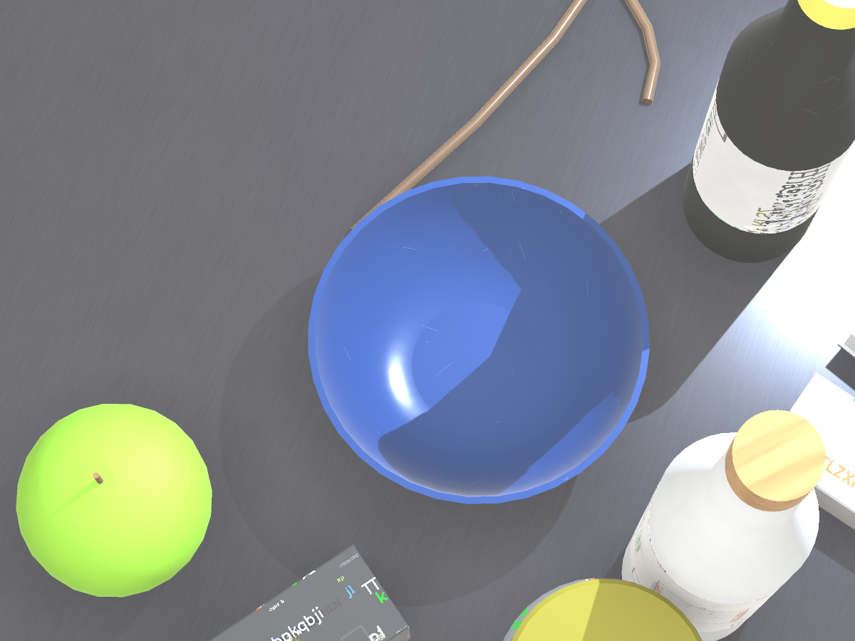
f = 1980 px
- Tell me the distance between the camera and the bowl at x=479, y=340. A rough figure will do.
- 88 cm.
- Give your best guess for how wide the bowl at x=479, y=340 is. A rough figure will do.
- 14 cm.
